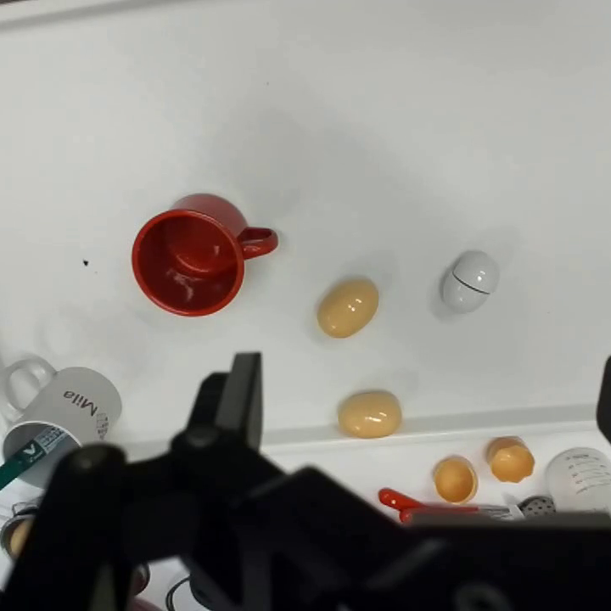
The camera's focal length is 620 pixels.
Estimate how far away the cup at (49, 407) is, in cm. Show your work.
Real size ≈ 10.9 cm
Edges: (2, 444), (96, 372)
Size in pixels = √((96 − 2)² + (444 − 372)²) = 118 px
Depth = focal length × real size ÷ size in pixels = 620 × 10.9 ÷ 118 = 57.3 cm
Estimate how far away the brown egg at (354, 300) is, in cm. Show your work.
Real size ≈ 6.3 cm
Edges: (324, 331), (373, 282)
Size in pixels = √((373 − 324)² + (331 − 282)²) = 69 px
Depth = focal length × real size ÷ size in pixels = 620 × 6.3 ÷ 69 = 56.6 cm
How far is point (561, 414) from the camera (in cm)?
63.1
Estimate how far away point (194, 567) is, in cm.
11.7
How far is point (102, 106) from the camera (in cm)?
53.6
